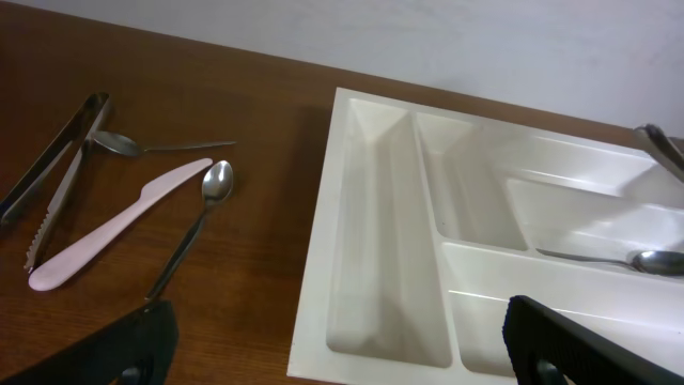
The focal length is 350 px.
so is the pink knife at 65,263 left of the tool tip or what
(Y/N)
Y
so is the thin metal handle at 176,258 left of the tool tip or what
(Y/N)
Y
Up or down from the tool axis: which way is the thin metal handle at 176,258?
down
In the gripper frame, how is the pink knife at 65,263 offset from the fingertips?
189 mm to the left, 74 mm down, 118 mm forward
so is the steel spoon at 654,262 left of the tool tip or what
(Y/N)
N
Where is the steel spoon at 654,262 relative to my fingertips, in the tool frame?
315 mm to the right, 143 mm down, 211 mm forward
